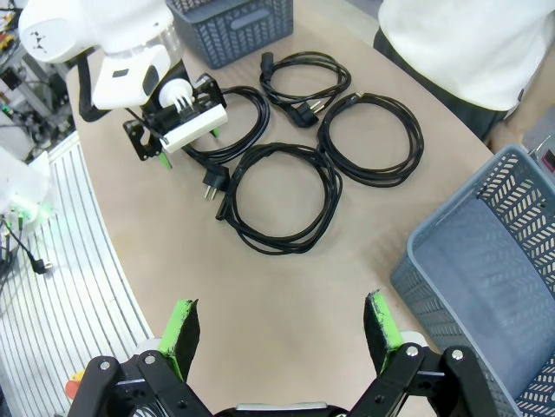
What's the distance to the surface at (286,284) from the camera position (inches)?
Somewhere near 15.8 inches.

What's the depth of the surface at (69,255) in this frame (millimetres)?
I'd say 608 millimetres.

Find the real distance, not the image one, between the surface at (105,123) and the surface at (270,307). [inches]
Looks like 19.3 inches.

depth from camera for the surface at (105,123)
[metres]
Around 0.558 metres.

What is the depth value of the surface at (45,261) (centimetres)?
Depth: 60.8 centimetres.

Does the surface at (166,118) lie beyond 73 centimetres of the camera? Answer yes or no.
no

